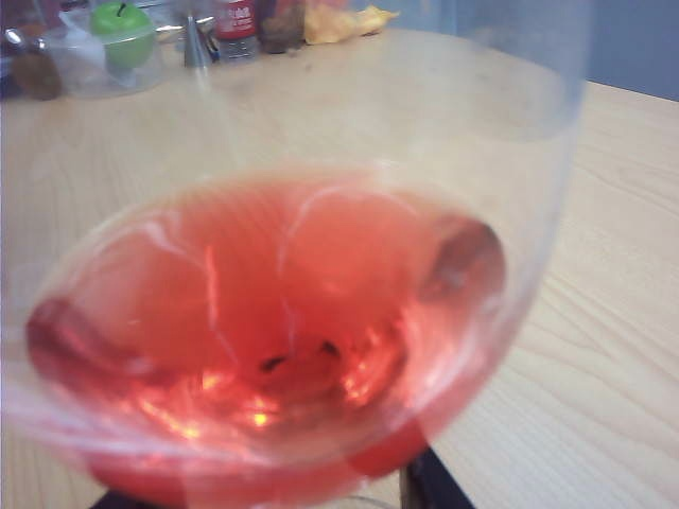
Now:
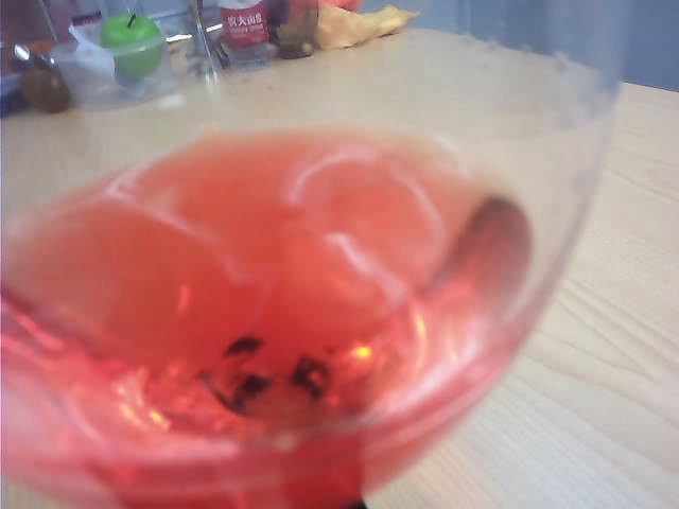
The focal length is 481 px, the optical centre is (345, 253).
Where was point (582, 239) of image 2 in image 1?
[554, 231]
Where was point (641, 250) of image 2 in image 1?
[607, 243]
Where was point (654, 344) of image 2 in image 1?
[614, 326]
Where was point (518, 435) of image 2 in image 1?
[491, 406]
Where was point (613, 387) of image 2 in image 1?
[577, 364]
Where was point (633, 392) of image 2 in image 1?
[594, 369]
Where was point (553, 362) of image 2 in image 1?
[524, 342]
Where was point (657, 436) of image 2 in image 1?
[614, 407]
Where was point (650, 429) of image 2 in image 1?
[608, 401]
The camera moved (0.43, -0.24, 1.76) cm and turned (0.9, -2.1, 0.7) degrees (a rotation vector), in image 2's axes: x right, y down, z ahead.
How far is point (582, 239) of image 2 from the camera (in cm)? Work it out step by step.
In image 1: (554, 231)
Lens distortion: small
With the camera's turn undone = (554, 231) rotated by (-0.9, 2.1, -0.7) degrees = (575, 236)
Disparity in x = 575 - 582 = -7 px, too small to triangulate
Depth ≈ 30.0 cm
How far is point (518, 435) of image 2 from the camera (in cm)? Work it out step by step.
In image 1: (491, 406)
Lens distortion: small
With the camera's turn undone = (491, 406) rotated by (-0.9, 2.1, -0.7) degrees = (513, 414)
Disparity in y = 414 - 435 = -21 px
Pixels from centre = 414 - 253 = 161 px
Depth = (focal length × move down - pixels from centre × move ahead) / disparity = (481 × (-0.24) - 161 × 1.76) / (-21) = (-115.44 - 283.36) / (-21) = -398.8 / (-21) = 19.0 cm
